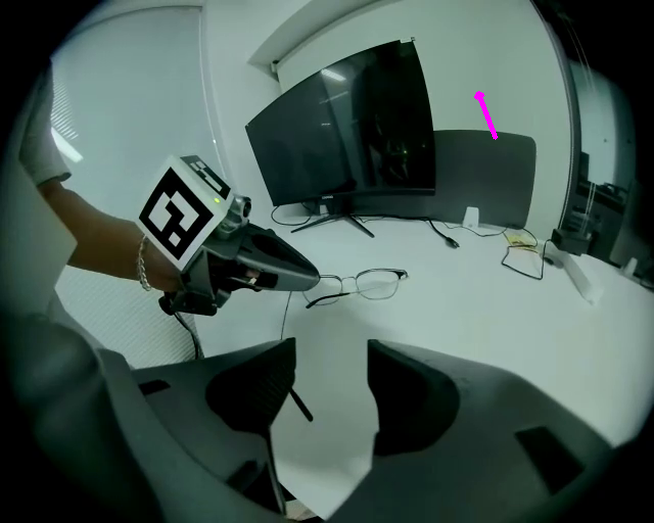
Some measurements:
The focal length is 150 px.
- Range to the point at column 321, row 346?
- Approx. 18.2 cm.
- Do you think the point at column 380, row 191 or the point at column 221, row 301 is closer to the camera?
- The point at column 221, row 301.
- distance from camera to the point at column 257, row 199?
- Approx. 79.2 cm.
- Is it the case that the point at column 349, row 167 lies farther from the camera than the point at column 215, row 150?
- No.
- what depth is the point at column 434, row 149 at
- Approx. 25.3 cm.
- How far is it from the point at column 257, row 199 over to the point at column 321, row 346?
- Approx. 86.7 cm.
